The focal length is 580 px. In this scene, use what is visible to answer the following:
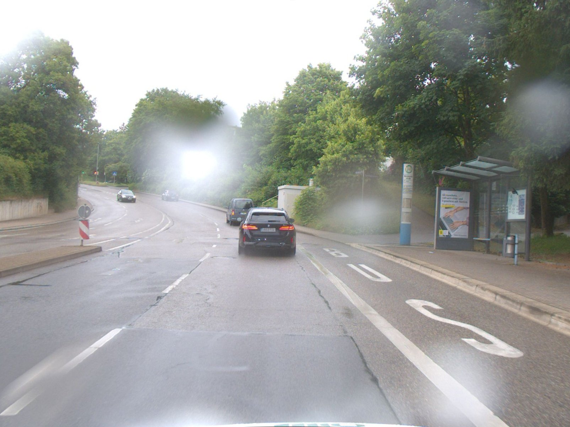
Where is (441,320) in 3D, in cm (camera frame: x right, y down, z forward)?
(230, 150, 845)

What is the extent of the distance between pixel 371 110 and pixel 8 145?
2682cm

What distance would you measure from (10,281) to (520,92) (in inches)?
563

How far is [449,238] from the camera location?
22.0 meters

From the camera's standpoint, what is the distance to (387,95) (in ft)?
74.3

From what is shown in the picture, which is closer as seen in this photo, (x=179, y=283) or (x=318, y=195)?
(x=179, y=283)

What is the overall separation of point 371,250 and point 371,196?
15930 millimetres

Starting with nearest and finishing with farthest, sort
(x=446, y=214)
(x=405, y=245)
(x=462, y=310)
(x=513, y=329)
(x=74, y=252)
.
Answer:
(x=513, y=329)
(x=462, y=310)
(x=74, y=252)
(x=446, y=214)
(x=405, y=245)

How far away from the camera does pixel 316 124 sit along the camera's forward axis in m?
57.1

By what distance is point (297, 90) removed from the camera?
6400 cm

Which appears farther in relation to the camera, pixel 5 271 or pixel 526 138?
pixel 526 138

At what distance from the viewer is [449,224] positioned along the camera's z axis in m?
22.1

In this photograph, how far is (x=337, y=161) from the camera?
35.9 meters

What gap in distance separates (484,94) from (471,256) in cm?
572

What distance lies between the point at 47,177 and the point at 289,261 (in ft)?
101

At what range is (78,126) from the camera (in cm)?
4537

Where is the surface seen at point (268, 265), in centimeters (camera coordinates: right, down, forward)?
(-46, 136, 1591)

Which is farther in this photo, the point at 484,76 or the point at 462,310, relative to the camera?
the point at 484,76

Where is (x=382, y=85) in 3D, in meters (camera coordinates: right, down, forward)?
(4.07, -5.07, 23.90)

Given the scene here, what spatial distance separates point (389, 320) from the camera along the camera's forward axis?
8.38 m

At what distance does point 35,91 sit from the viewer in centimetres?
3928

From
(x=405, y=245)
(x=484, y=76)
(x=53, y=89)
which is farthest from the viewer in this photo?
(x=53, y=89)

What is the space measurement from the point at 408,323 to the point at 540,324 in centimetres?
195
